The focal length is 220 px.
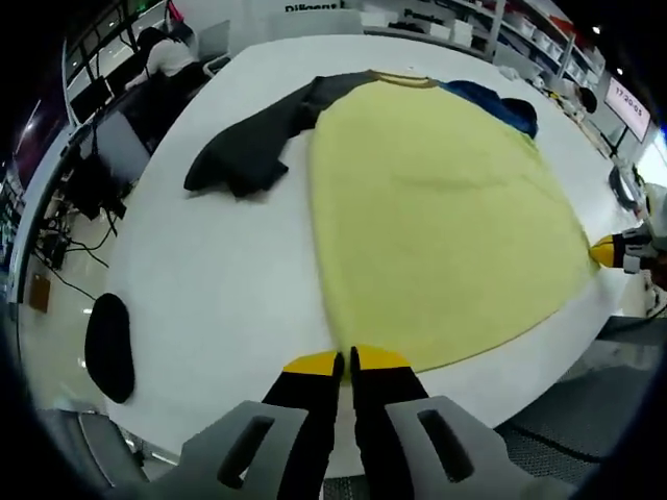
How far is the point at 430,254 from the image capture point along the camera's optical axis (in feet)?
0.473

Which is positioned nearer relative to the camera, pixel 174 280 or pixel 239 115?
pixel 174 280

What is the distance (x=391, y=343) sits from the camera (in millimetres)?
120

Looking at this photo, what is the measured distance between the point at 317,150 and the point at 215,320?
16.7cm

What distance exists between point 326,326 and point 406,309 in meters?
0.051

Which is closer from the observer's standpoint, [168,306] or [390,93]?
[168,306]

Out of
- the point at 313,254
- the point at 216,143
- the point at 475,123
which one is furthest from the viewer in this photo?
the point at 475,123

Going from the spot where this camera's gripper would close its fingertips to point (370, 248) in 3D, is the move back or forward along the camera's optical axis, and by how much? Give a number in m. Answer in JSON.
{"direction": "forward", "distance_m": 0.023}

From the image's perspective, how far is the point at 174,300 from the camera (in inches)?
5.37

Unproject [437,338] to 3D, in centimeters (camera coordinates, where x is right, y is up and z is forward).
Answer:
(6.1, -5.5, 12.0)

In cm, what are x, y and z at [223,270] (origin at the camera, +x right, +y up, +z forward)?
(-8.5, -1.6, 14.8)

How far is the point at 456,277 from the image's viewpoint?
0.449 feet

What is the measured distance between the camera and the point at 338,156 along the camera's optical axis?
0.186m

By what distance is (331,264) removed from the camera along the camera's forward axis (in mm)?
145

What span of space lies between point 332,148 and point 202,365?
0.687ft

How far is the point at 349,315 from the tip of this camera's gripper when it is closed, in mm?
15

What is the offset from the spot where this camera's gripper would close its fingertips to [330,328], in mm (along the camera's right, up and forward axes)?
(-2, 1, 6)

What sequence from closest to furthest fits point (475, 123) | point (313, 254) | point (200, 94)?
point (313, 254) → point (475, 123) → point (200, 94)

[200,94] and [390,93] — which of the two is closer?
[390,93]

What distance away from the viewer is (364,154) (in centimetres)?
18.7

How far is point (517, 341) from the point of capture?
0.117 m

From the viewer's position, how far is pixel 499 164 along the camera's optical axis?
195mm

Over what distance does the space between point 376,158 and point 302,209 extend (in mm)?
81

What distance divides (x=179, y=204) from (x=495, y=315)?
0.960 feet

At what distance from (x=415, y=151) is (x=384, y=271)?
128mm

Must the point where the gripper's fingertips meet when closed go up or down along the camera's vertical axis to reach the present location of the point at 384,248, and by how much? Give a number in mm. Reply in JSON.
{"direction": "up", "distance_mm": 51}

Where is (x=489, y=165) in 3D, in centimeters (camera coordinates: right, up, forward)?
(16.8, 9.4, 19.1)
